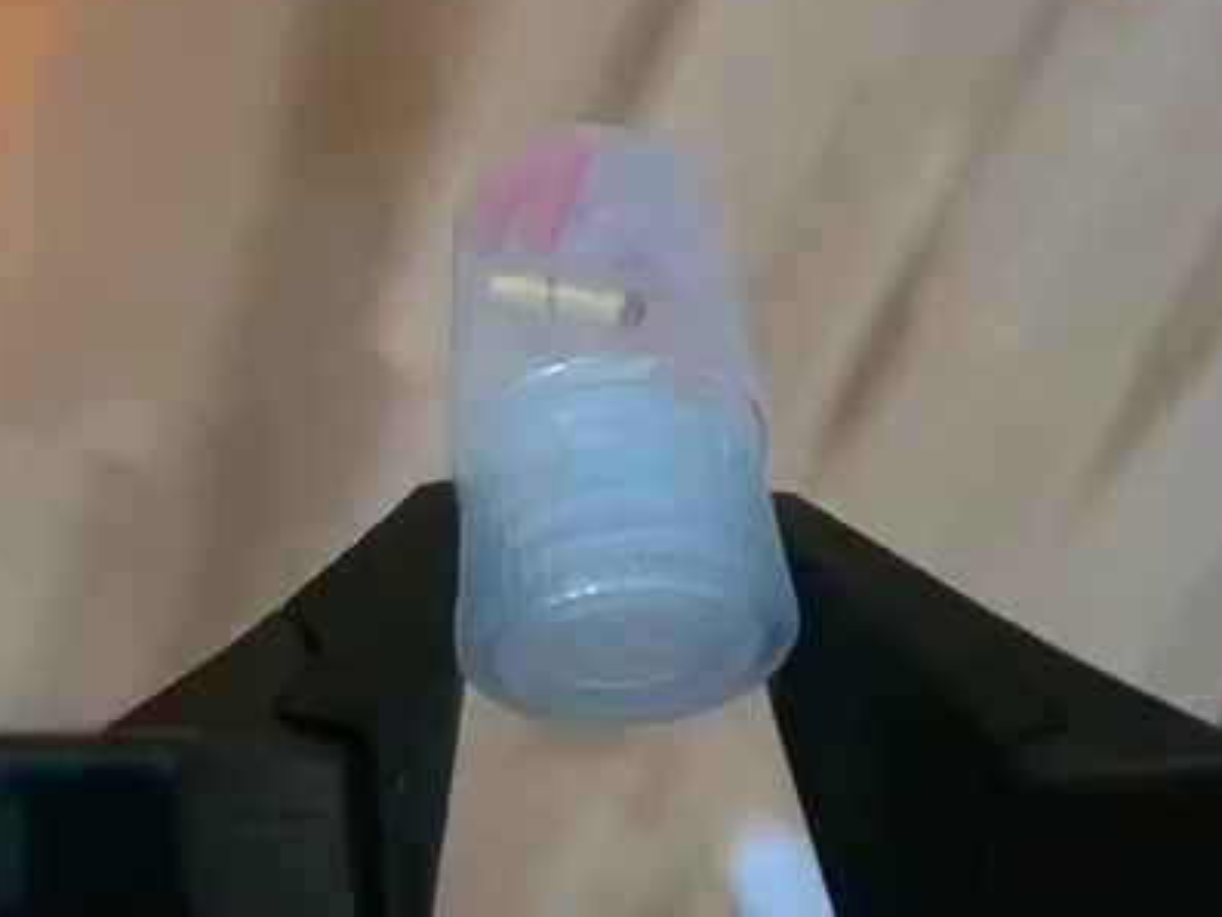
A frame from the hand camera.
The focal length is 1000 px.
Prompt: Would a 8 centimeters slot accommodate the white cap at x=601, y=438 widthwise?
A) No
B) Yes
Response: B) Yes

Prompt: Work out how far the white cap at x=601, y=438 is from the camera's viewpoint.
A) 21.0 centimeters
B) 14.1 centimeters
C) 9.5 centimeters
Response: C) 9.5 centimeters

